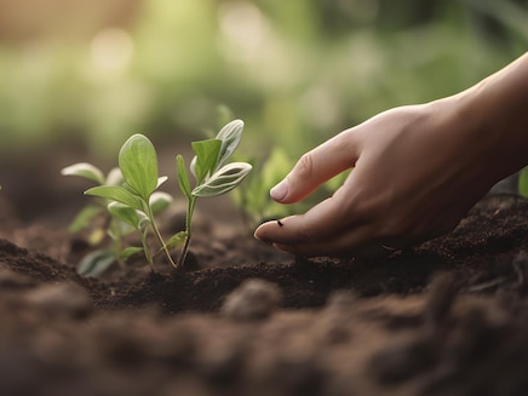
To grasp the small sprout in soil located at [148, 182], what opening width is needed?
[1] 3 centimeters
[2] 5 centimeters
[3] 9 centimeters
[4] 2 centimeters
Answer:
[3]
